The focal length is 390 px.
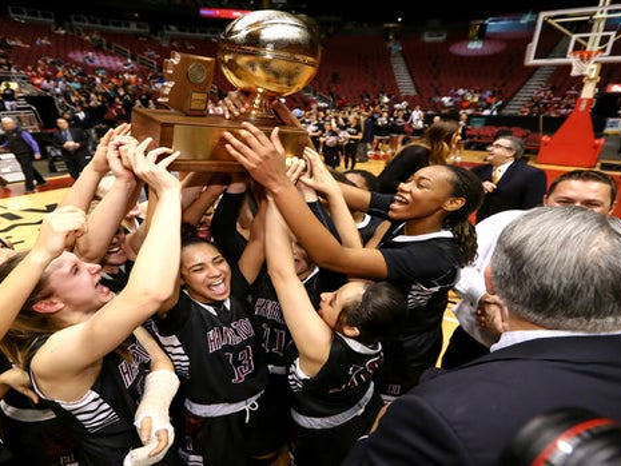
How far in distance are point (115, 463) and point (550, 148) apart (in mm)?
13542

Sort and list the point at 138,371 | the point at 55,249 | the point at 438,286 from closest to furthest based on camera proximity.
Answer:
the point at 55,249 < the point at 138,371 < the point at 438,286

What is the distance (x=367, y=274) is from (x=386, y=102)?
20.4 metres

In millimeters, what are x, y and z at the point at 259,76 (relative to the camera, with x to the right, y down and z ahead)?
(-189, -574, 1440)

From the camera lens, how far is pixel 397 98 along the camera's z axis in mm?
24379

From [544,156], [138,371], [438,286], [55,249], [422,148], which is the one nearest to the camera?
[55,249]

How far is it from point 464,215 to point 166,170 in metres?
1.45

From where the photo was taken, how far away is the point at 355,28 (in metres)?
30.6

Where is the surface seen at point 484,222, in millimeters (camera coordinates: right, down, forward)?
(1116, -70, 2639)

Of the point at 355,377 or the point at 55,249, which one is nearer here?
the point at 55,249

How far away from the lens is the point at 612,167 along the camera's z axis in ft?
41.2

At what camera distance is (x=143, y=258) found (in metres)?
1.11

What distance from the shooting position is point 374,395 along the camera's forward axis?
2023mm

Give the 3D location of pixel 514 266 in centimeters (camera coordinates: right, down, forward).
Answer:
(47, 8, 94)

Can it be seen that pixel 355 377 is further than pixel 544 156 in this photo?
No

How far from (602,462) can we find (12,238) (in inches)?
286

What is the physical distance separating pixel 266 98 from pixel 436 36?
102 feet

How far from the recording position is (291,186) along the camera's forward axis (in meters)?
1.40

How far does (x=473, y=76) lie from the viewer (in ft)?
80.5

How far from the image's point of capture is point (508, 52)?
2523 centimetres

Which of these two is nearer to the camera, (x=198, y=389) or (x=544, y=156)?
(x=198, y=389)

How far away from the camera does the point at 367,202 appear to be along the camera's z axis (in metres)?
2.60

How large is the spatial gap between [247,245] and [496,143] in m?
3.12
